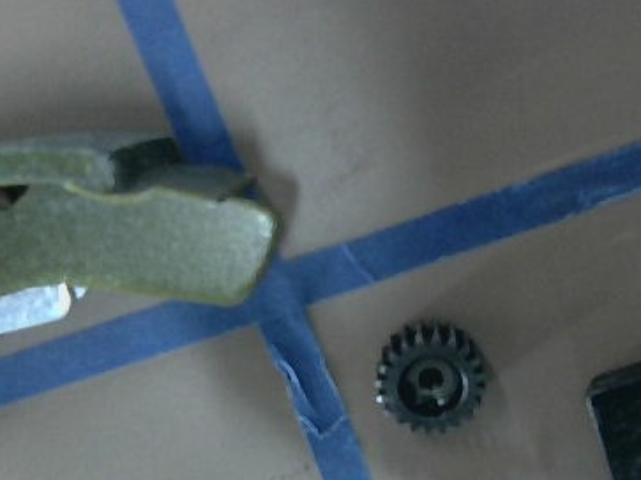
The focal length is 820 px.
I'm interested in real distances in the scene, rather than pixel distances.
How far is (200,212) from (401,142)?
4.2cm

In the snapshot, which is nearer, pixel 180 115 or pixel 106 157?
pixel 106 157

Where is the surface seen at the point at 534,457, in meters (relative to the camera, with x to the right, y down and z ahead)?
(0.046, 0.047, 0.170)

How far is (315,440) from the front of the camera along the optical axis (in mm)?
174

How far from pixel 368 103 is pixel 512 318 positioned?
0.05m

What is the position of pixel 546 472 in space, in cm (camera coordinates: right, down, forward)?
(4.8, 5.0, 17.0)

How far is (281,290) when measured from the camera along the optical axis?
0.551ft

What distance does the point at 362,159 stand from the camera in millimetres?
161

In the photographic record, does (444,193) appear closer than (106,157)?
No

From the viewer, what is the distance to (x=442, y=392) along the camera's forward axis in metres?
0.16

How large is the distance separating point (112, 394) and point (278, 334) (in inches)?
1.49

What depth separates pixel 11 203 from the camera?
0.15 meters

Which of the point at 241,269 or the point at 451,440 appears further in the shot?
the point at 451,440

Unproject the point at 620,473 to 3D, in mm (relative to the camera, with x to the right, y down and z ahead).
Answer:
(60, 47, 157)

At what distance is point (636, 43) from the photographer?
5.94 inches

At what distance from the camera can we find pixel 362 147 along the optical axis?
6.32 inches

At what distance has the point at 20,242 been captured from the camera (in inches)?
5.97

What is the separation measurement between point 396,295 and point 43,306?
67 mm

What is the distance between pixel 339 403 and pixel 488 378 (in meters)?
0.03

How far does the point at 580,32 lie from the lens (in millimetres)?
152

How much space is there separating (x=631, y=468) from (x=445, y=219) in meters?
0.06
